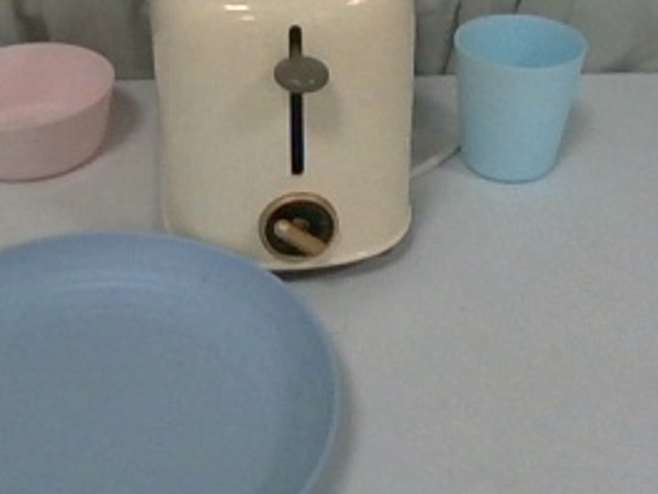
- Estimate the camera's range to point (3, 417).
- The scene depth at point (3, 417) is 438 mm.
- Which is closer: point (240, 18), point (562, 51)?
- The nearer to the camera, of point (240, 18) and point (562, 51), is point (240, 18).
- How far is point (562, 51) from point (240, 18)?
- The distance separating point (562, 51) and point (240, 18) is roughly 235 mm.
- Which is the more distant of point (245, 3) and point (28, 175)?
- Of point (245, 3) and point (28, 175), the camera is farther from point (28, 175).
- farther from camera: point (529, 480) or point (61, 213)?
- Comparing how far point (529, 480) and point (61, 213) are from the camera, the farther is point (61, 213).
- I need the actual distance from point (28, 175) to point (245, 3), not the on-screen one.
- The segment joining point (28, 175) and point (245, 3) has a length of 220 mm.
